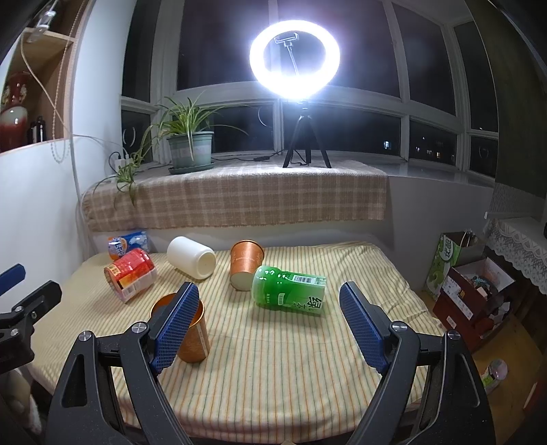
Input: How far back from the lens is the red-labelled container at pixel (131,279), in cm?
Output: About 32.7 centimetres from the camera.
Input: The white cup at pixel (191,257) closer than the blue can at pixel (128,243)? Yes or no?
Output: Yes
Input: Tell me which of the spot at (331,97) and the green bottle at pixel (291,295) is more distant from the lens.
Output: The spot at (331,97), I'd say.
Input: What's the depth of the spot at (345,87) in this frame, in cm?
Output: It's roughly 102.8 centimetres from the lens.
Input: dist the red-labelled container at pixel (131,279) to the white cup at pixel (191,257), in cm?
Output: Roughly 13.1 centimetres in a straight line.
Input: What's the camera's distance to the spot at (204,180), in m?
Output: The spot at (204,180) sits about 0.483 metres away.
